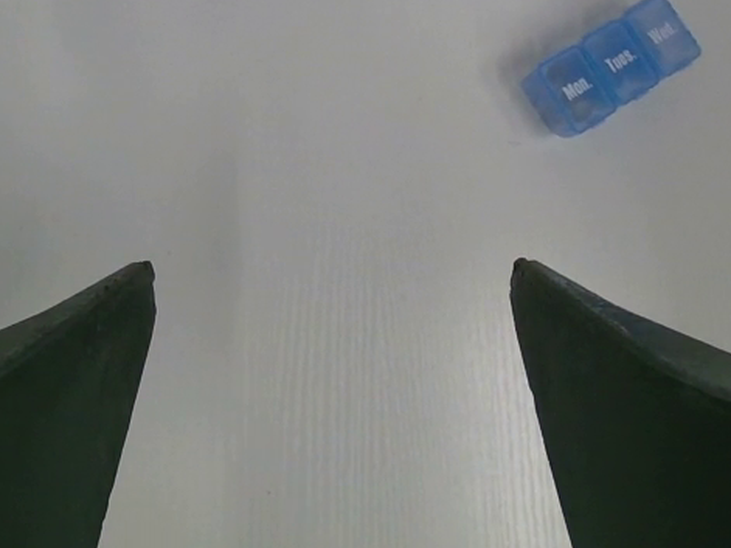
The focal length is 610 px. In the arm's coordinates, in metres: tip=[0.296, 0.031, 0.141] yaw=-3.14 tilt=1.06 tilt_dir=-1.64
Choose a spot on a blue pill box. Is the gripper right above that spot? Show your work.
Blue pill box: pixel (640, 48)
Going straight down, the gripper lands at: (301, 294)
Error right in the image ≈ 0.163 m
Error up in the image ≈ 0.116 m
Image right, in the arm's axes = (cos(yaw), sin(yaw)) = (cos(-3.14), sin(-3.14)) = (-1.000, -0.002)
Image up, in the arm's axes = (-sin(yaw), cos(yaw)) = (0.002, -1.000)
Move = error right × image right + error up × image up = 0.163 × (-1.000, -0.002) + 0.116 × (0.002, -1.000) = (-0.163, -0.116) m
New position = tip + move = (0.296, 0.031) + (-0.163, -0.116) = (0.133, -0.085) m
Distance to move = √((-0.163)² + (-0.116)²) = 0.200 m
Lined up (within 0.02 m)? 0.200 ≥ 0.02, so no
